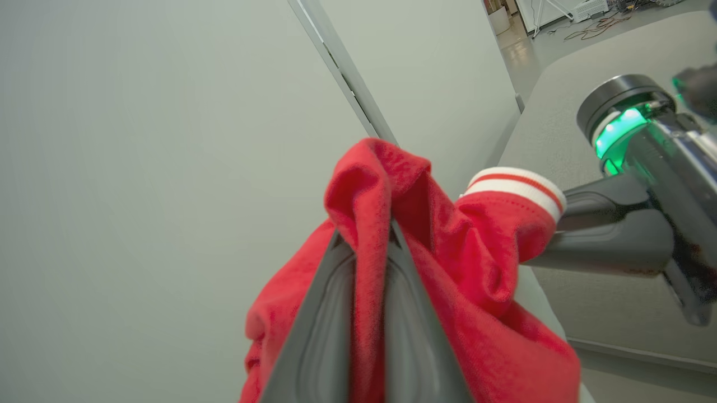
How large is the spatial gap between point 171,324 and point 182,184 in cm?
22.7

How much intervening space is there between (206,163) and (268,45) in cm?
28.9

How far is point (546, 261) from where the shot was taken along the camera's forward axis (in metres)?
0.120

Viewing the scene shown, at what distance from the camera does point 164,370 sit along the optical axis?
40.7 cm

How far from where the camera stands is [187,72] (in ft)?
1.505

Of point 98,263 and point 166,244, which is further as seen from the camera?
point 166,244

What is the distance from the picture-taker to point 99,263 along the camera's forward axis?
366 mm

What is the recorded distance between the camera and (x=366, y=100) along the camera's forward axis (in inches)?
29.54

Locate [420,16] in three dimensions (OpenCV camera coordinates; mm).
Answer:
(216, -620, 948)

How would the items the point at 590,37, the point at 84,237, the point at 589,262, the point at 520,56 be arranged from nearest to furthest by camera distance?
the point at 589,262, the point at 84,237, the point at 590,37, the point at 520,56

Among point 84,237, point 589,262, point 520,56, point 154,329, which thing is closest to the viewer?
point 589,262

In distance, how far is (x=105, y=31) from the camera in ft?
1.250

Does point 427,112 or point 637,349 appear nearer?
point 637,349

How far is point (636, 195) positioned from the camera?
4.46 inches

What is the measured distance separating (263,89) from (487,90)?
105.2cm

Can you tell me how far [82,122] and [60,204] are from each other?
116mm

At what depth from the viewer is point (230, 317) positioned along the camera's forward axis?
47.7 cm

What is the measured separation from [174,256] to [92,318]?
0.418 feet

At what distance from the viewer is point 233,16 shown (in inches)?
20.46

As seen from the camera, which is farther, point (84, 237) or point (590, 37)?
point (590, 37)

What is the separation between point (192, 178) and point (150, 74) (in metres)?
0.177

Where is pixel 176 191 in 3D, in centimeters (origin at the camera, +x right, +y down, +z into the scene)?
(-29.9, -0.1, 43.7)

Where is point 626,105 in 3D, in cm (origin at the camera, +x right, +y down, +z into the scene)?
(14.2, -4.6, 13.8)
